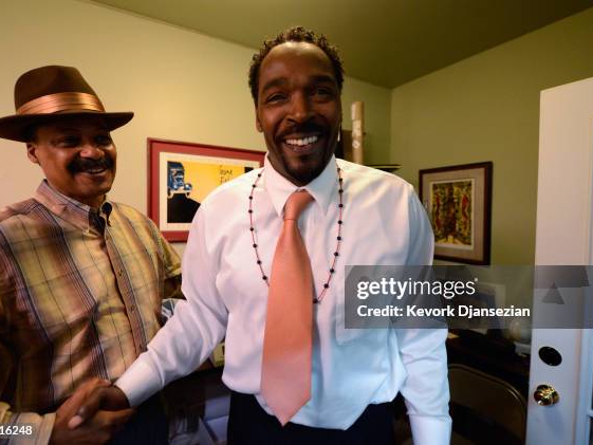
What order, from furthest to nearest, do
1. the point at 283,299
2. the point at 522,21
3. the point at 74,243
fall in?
1. the point at 522,21
2. the point at 74,243
3. the point at 283,299

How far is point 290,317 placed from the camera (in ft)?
2.23

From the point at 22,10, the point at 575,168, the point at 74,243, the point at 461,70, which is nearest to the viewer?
the point at 74,243

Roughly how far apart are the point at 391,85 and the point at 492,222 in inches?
50.7

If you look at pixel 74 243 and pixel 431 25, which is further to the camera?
pixel 431 25

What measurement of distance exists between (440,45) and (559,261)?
146 centimetres

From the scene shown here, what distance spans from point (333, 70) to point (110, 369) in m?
0.91

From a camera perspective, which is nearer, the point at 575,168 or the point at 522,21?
the point at 575,168

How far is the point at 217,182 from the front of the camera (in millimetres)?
1922

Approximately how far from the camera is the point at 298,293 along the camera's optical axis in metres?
0.69

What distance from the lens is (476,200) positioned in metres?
2.11

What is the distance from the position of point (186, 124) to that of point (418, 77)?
172 centimetres

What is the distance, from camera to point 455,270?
91.1 inches

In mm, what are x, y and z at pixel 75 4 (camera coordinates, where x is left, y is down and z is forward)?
(1053, -1036, 1501)

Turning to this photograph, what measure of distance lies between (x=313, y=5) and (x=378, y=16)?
0.34 meters

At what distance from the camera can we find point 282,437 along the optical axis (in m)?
0.75

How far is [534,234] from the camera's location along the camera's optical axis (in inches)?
72.5

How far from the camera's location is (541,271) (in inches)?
44.7

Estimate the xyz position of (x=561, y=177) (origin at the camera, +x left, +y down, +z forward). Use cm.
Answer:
(-89, -15, 111)

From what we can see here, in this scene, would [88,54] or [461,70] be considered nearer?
[88,54]

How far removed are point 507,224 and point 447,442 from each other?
1615mm

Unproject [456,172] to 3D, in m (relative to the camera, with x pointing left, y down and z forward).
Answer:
(-1.07, -0.33, 2.21)

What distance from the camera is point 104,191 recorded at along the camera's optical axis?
0.88 meters
